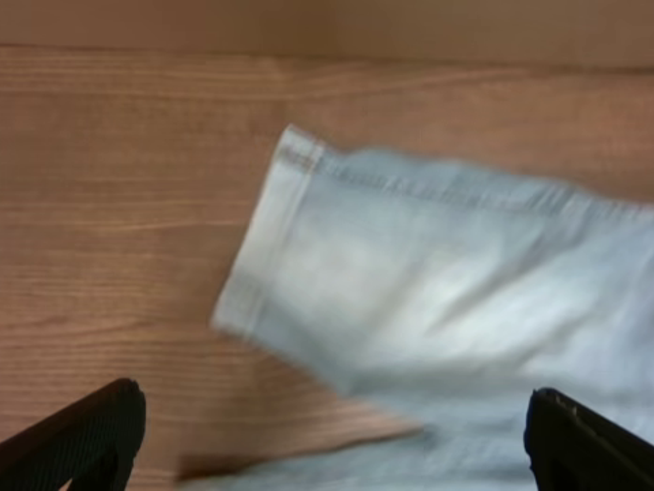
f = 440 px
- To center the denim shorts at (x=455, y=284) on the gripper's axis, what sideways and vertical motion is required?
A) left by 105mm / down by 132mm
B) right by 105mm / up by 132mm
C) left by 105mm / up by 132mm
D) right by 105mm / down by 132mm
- D)
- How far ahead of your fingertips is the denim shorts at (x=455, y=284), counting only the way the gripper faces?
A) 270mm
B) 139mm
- A)
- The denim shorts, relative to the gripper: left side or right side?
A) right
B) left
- A)
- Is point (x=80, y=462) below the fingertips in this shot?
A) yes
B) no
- A)
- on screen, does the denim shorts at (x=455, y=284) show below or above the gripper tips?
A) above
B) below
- A)
